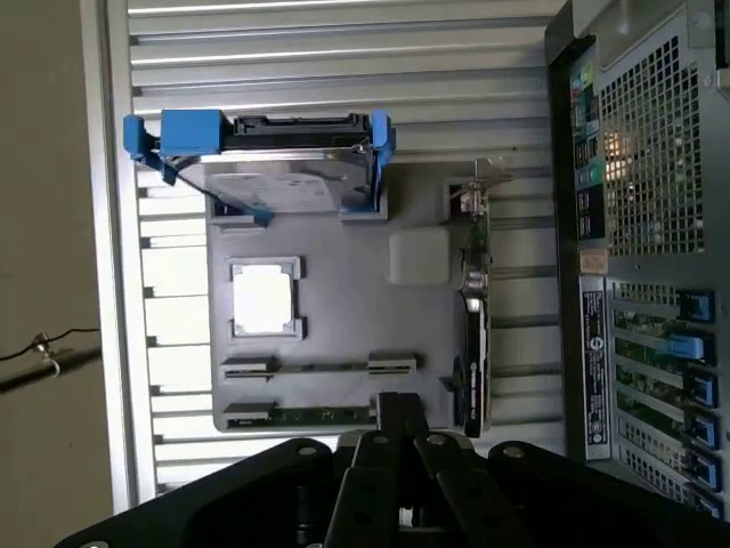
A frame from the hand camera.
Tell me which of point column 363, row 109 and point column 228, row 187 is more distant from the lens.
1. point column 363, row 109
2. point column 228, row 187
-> 1
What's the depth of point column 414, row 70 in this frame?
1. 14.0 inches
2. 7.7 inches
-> 1
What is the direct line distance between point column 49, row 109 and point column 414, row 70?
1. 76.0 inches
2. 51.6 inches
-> 2
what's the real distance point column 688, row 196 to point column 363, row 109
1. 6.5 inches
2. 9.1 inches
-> 2
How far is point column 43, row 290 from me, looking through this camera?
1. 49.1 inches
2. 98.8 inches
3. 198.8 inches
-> 1
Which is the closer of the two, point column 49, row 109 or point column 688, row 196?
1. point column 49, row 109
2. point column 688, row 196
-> 2
